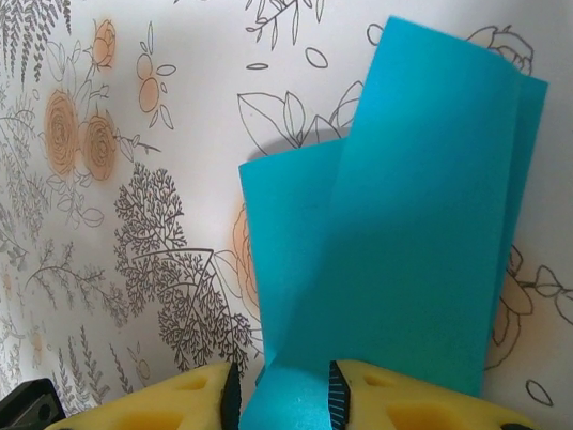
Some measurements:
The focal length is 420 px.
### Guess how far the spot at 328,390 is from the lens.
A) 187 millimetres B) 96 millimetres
B

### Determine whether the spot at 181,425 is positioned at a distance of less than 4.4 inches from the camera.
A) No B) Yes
B

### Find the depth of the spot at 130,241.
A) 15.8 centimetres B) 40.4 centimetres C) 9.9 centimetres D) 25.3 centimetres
A

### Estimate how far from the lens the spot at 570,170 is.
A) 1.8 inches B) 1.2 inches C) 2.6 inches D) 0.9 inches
C

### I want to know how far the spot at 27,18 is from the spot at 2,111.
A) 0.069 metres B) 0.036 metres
A

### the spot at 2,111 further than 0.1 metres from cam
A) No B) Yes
B

